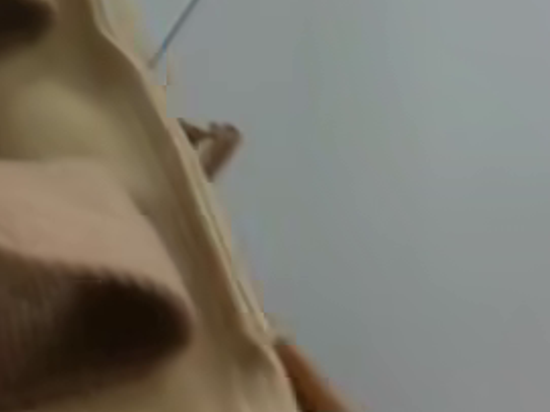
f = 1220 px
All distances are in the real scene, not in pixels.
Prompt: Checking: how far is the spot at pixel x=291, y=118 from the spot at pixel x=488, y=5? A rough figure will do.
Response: Close to 0.13 meters.

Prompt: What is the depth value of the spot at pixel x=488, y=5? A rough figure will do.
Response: Close to 0.67 meters.

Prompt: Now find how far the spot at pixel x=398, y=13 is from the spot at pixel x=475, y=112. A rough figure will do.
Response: Straight line: 0.08 meters.

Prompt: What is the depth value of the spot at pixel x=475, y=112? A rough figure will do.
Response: Maybe 0.65 meters.

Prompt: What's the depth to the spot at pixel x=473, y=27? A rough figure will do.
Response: Its depth is about 0.66 meters.

